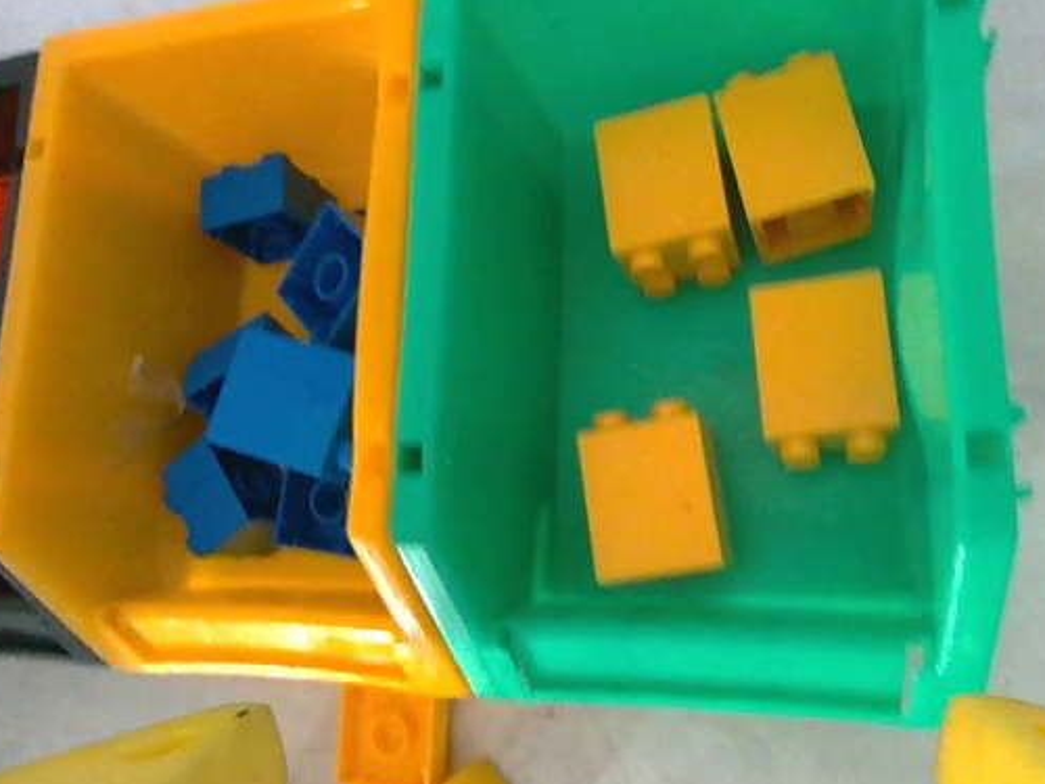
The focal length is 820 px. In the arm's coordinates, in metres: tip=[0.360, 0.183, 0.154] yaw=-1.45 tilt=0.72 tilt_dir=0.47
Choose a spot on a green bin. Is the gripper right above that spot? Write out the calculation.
Green bin: pixel (960, 348)
Spot straight below the gripper: (731, 674)
Offset right in the picture ≈ 0.050 m
Offset up in the picture ≈ 0.060 m
Picture right, in the arm's axes = (cos(yaw), sin(yaw)) = (cos(-1.45), sin(-1.45)) = (0.121, -0.993)
Picture up, in the arm's axes = (-sin(yaw), cos(yaw)) = (0.993, 0.121)
Move = offset right * picture right + offset up * picture up = 0.050 * (0.121, -0.993) + 0.060 * (0.993, 0.121) = (0.066, -0.042) m
New position = tip + move = (0.360, 0.183) + (0.066, -0.042) = (0.426, 0.141) m
Distance to move = sqrt(0.066^2 + (-0.042)^2) = 0.078 m
Lined up (within 0.02 m)? 0.078 >= 0.02, so no
